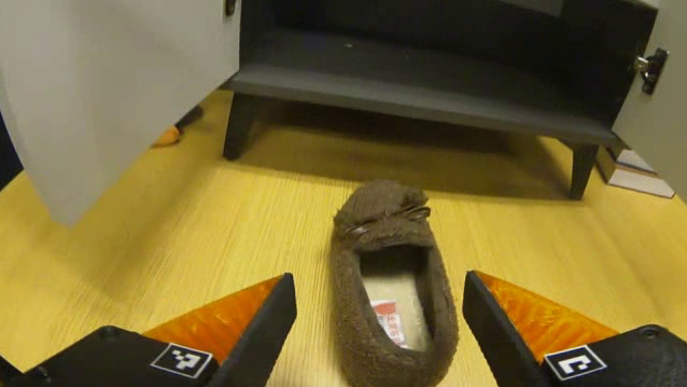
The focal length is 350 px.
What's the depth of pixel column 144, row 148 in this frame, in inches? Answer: 8.3 inches
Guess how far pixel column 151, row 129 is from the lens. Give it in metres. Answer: 0.215 metres
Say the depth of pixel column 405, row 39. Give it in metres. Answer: 0.521 metres
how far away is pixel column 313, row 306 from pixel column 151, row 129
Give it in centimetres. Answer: 20.2 centimetres
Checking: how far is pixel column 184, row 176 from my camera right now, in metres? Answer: 0.396 metres
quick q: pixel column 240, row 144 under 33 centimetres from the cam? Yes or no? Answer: no
